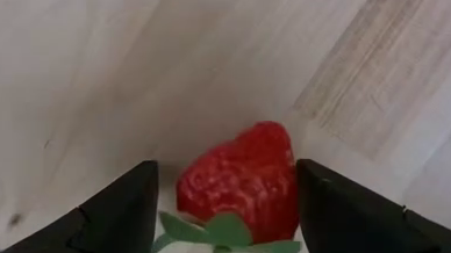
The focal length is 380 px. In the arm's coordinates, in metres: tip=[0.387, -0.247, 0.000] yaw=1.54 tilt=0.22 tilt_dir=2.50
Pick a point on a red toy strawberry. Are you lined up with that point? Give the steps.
Red toy strawberry: pixel (241, 192)
Spot straight below the gripper: (217, 176)
Offset right in the image ≈ 0.001 m
Offset up in the image ≈ 0.003 m
Image right, in the arm's axes = (cos(yaw), sin(yaw)) = (cos(1.54), sin(1.54)) = (0.031, 1.000)
Image up, in the arm's axes = (-sin(yaw), cos(yaw)) = (-1.000, 0.031)
Move = offset right · image right + offset up · image up = 0.001 · (0.031, 1.000) + 0.003 · (-1.000, 0.031) = (-0.003, 0.001) m
New position = tip + move = (0.387, -0.247) + (-0.003, 0.001) = (0.384, -0.246) m
Distance to move = √((-0.003)² + 0.001²) = 0.003 m
Lined up (within 0.02 m)? 0.003 < 0.02, so yes
